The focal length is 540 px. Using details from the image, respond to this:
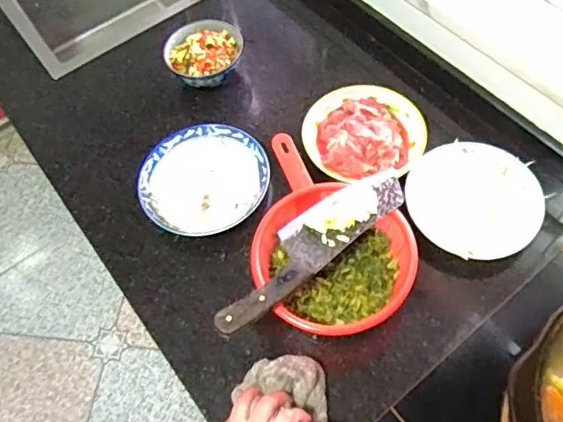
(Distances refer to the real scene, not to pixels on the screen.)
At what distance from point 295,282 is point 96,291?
102.6 cm

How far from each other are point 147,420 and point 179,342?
2.529ft

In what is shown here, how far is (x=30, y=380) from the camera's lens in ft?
4.532

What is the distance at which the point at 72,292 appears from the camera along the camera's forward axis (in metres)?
1.480

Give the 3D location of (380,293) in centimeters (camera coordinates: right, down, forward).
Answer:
(11.9, 9.7, 64.3)

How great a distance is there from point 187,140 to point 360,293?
334mm

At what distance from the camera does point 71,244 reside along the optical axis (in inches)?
60.71

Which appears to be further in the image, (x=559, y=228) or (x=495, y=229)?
(x=559, y=228)

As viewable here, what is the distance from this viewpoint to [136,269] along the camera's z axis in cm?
72.6

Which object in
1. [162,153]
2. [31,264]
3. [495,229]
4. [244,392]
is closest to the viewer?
[244,392]

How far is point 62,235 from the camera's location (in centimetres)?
155.3

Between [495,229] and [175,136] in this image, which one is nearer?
[495,229]

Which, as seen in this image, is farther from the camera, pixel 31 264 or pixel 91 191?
pixel 31 264

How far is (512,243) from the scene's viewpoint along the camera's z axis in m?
0.673

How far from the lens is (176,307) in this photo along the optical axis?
0.698 meters

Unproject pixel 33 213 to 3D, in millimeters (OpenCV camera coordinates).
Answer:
(-725, 6, 1586)

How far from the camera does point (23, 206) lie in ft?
5.182

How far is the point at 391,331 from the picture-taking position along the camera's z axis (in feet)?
2.162

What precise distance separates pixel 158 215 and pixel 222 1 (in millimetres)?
511

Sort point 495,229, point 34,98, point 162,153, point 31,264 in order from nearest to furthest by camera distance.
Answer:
1. point 495,229
2. point 162,153
3. point 34,98
4. point 31,264

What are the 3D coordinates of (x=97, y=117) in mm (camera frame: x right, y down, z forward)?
(-286, -147, 840)

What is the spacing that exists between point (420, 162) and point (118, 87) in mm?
498

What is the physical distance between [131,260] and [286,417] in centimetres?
30.5
